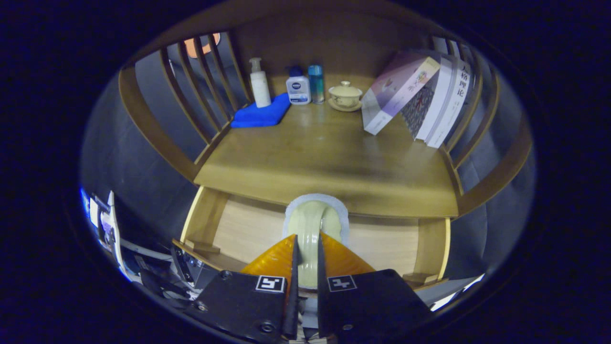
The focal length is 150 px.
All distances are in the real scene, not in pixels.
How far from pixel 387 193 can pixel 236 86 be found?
1.538 feet

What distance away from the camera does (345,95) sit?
0.294 meters

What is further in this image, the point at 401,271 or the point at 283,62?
the point at 283,62

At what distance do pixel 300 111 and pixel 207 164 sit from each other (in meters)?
0.268

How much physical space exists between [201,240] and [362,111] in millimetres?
500

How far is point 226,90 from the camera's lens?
0.285 meters

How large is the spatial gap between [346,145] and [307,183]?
112 millimetres

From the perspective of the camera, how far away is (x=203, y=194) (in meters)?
0.262

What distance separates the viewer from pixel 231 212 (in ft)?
1.074

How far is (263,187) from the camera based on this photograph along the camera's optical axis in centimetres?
23.2

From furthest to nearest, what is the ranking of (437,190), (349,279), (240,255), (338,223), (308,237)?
(240,255), (437,190), (338,223), (308,237), (349,279)

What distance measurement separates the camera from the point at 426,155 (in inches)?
9.52

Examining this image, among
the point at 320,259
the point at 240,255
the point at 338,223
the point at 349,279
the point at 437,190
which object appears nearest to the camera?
the point at 349,279

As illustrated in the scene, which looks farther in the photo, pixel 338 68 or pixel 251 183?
pixel 338 68

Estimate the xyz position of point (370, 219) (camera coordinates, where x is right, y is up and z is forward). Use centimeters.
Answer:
(12.8, -10.8, 29.5)

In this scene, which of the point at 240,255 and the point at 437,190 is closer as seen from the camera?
the point at 437,190

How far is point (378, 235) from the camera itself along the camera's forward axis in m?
0.270

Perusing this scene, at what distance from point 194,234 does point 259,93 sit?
420 millimetres

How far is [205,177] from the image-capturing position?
0.255 m

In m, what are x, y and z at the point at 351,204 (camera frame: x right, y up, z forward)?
(0.057, -0.047, 0.203)

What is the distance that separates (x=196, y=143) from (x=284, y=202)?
3.272 ft

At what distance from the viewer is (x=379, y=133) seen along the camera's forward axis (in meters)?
0.289

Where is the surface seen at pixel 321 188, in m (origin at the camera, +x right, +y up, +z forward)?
(0.018, -0.023, 0.223)
